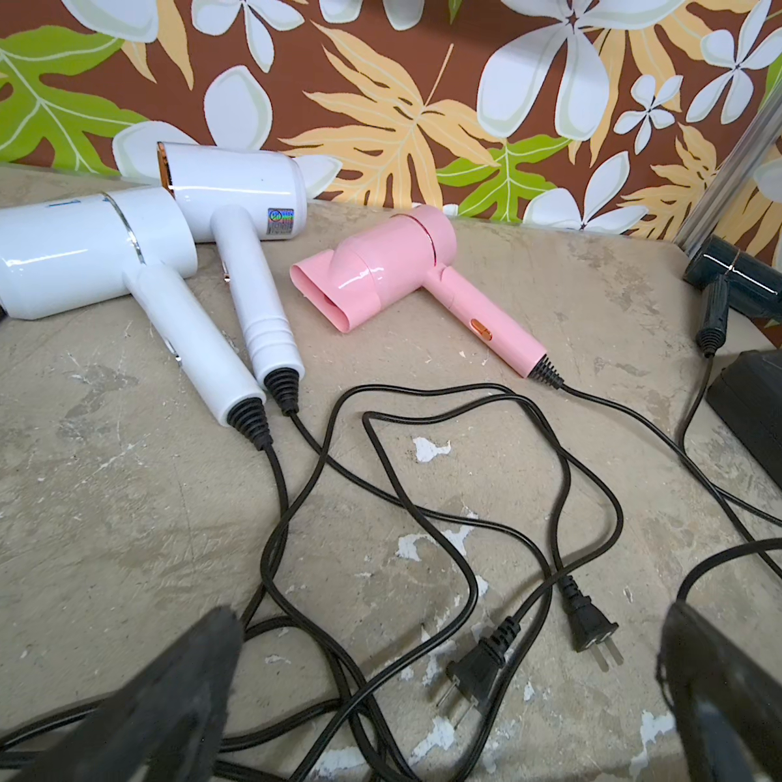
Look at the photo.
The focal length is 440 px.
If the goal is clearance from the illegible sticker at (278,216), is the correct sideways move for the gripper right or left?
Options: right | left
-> right
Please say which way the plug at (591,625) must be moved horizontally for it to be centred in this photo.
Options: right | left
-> left
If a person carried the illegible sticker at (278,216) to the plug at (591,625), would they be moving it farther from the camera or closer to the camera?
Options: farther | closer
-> closer
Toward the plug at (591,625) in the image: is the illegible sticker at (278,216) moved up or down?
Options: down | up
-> down
